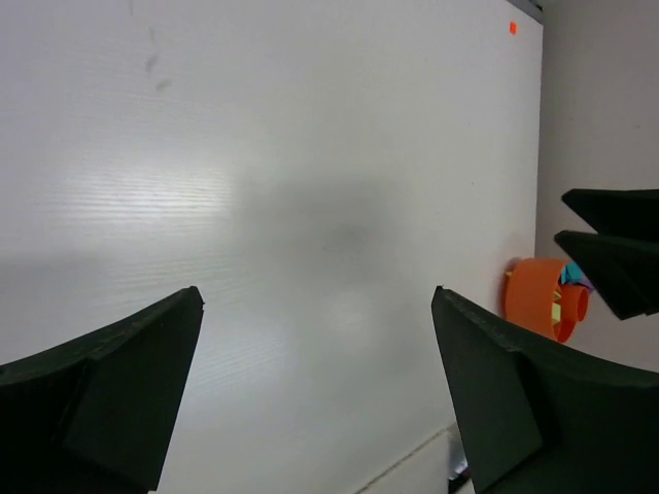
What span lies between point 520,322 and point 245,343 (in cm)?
53.2

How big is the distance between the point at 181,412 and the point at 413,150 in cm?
40.5

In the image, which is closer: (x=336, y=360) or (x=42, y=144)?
(x=42, y=144)

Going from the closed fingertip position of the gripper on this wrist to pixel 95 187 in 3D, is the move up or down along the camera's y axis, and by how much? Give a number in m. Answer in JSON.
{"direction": "up", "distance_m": 0.061}

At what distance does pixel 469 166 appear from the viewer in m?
0.633

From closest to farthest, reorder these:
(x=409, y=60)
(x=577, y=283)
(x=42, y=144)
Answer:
(x=42, y=144)
(x=409, y=60)
(x=577, y=283)

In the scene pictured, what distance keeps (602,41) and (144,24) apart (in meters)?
0.838

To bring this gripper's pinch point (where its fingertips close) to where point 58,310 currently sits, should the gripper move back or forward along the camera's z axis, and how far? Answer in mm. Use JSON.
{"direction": "forward", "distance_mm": 128}

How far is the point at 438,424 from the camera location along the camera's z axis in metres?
0.624

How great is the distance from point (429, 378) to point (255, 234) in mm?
371

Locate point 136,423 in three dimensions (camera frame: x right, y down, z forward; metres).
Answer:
(-0.050, 0.045, 0.101)

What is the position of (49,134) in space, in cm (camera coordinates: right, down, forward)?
(-18.9, -7.6, 26.7)

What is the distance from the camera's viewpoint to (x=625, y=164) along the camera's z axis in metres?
0.763

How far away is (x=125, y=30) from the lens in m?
0.292

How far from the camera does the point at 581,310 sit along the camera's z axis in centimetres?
71.8

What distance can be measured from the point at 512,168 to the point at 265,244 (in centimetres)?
54.4

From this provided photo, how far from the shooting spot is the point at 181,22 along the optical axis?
31.9 cm

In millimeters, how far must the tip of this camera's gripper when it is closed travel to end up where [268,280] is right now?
250

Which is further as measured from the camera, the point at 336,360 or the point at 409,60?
the point at 409,60

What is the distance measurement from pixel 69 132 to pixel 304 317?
10.35 inches

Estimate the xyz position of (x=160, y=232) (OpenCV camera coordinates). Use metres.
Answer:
(-0.138, -0.012, 0.320)

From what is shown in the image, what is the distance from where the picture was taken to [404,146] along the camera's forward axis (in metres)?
0.519

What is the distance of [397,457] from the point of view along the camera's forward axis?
22.01 inches

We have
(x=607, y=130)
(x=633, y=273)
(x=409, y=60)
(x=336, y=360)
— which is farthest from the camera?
(x=607, y=130)

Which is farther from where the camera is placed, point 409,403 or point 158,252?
point 409,403

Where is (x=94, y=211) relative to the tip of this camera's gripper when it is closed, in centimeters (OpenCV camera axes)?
(-16.5, -4.4, 13.8)

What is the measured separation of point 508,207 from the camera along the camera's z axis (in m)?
0.734
